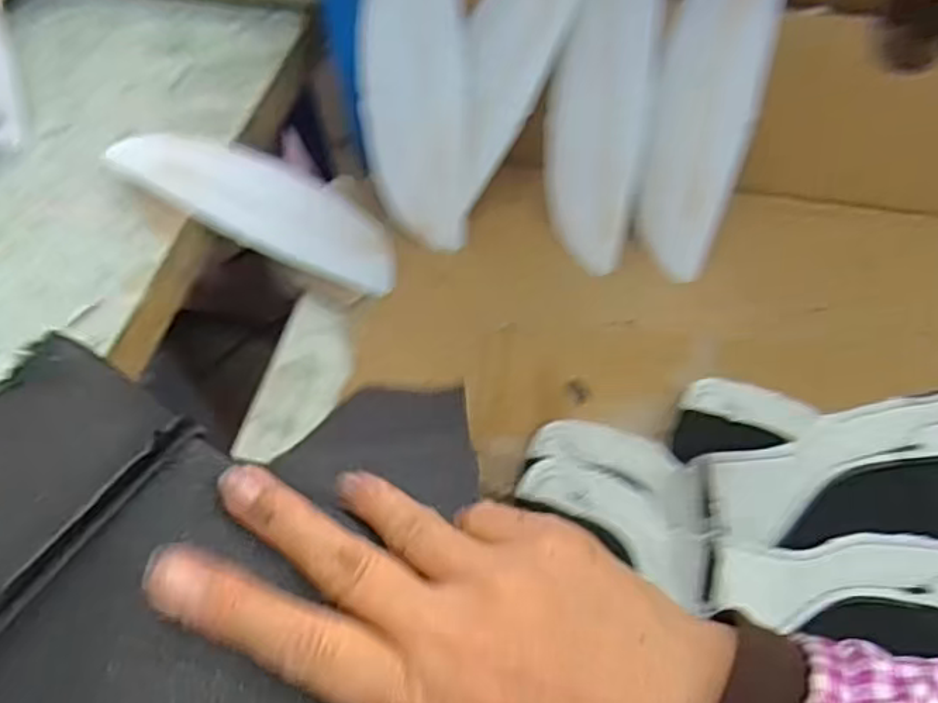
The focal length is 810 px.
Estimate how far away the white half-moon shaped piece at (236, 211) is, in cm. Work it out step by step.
Edge pixels: (110, 145), (393, 285)
Actual size: about 23.3 cm
Apparent size = sqrt((393 - 110)^2 + (285 - 145)^2) = 316 px
Distance from the camera = focal length * actual size / apparent size = 810 * 23.3 / 316 = 59.7 cm
